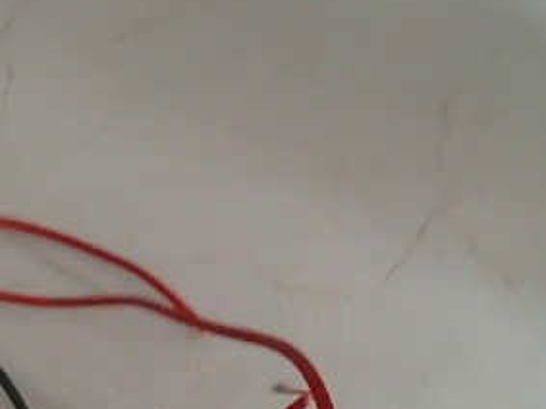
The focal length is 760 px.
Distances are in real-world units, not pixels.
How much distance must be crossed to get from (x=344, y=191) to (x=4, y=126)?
12.0 centimetres

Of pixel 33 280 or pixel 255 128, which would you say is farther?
pixel 255 128

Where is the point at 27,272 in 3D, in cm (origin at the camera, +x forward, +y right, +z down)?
(22.9, -7.6, 2.1)

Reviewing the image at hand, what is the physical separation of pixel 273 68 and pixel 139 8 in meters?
0.056

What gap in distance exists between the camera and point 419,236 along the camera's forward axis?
0.272 m

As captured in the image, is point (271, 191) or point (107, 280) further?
point (271, 191)

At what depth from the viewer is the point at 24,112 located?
0.848ft

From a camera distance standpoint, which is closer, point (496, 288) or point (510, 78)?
point (496, 288)

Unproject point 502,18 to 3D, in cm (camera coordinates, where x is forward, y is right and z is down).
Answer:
(34.0, 9.5, -7.7)

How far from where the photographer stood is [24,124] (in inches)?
10.09

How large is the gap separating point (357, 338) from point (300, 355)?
0.069 ft

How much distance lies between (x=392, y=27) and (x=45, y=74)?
140mm

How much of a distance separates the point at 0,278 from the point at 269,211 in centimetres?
9.2

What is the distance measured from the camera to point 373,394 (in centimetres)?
23.7

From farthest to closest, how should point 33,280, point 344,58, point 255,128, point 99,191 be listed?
point 344,58 → point 255,128 → point 99,191 → point 33,280

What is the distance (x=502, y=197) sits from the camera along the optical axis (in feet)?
0.954

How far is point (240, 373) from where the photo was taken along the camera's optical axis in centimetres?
23.0

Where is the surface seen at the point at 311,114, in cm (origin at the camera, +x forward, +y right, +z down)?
(28.9, 1.3, -3.2)

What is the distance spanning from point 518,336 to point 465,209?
0.050 metres

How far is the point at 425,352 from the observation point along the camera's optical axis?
24.9cm

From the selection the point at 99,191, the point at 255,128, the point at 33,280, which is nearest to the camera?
the point at 33,280

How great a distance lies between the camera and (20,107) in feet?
0.850

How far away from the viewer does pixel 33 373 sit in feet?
0.699
